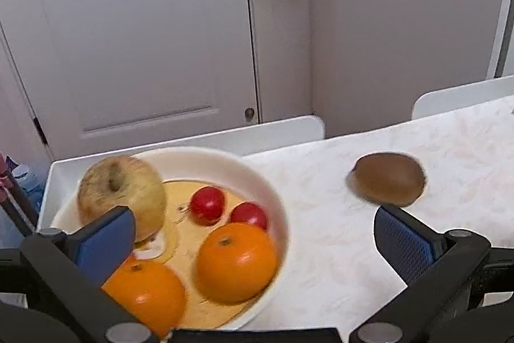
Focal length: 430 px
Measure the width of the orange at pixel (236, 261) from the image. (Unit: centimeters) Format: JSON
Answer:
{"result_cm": 5.7}
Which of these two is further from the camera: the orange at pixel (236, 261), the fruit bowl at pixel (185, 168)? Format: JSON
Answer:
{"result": "fruit bowl"}
